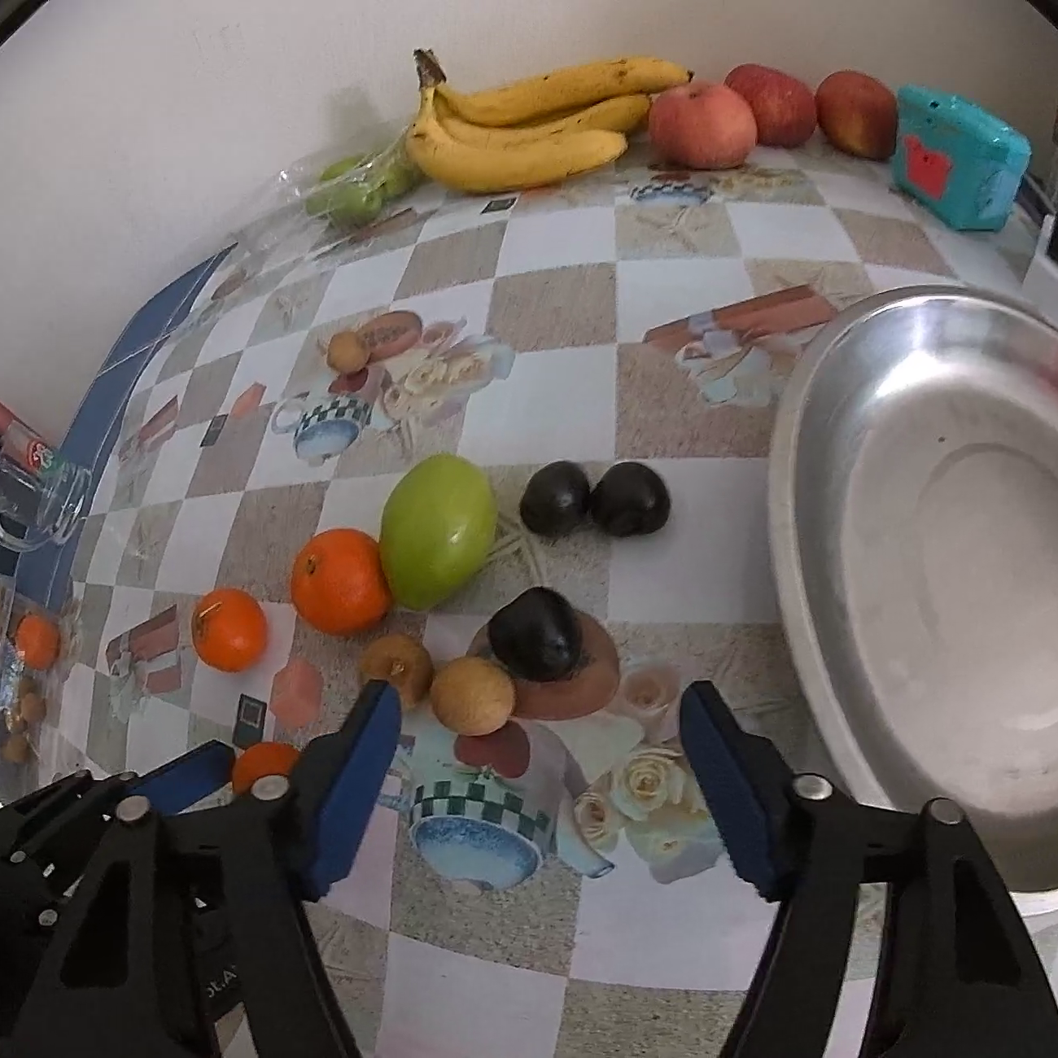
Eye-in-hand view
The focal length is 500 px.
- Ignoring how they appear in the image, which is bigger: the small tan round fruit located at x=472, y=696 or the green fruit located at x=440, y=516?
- the green fruit
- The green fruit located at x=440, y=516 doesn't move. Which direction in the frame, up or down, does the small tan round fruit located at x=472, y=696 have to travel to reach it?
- up
